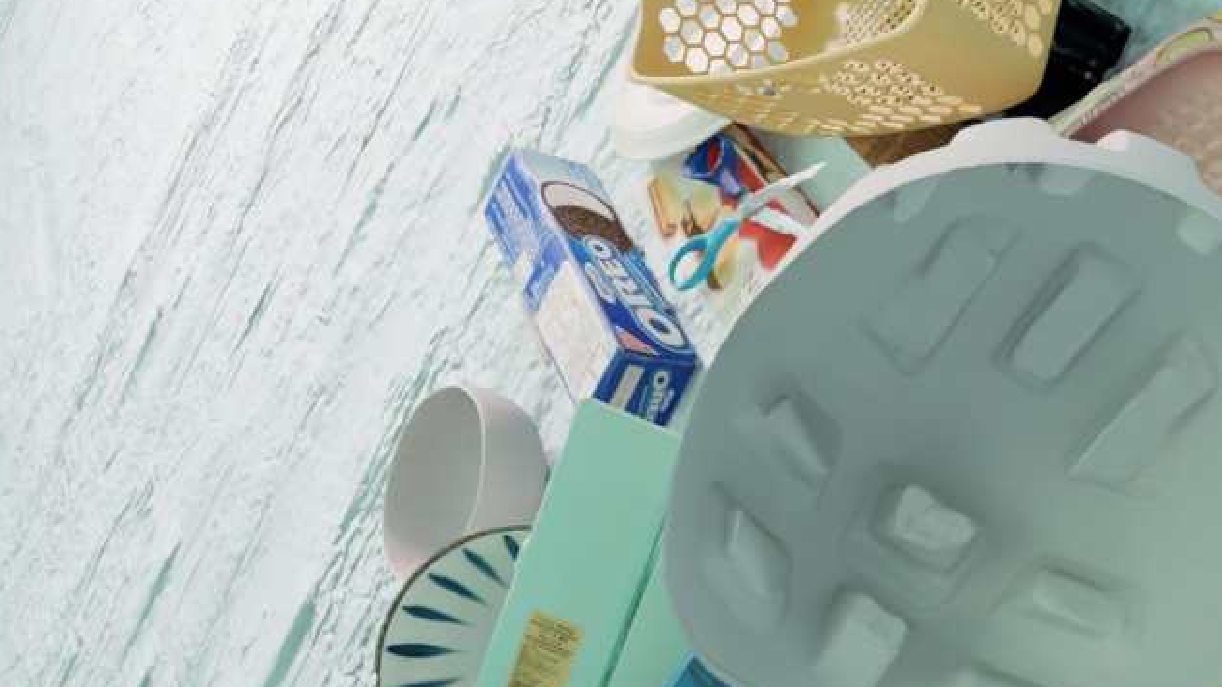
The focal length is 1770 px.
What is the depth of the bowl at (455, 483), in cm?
111.8
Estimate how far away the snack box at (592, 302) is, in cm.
107.6
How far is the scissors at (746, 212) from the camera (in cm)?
92.0
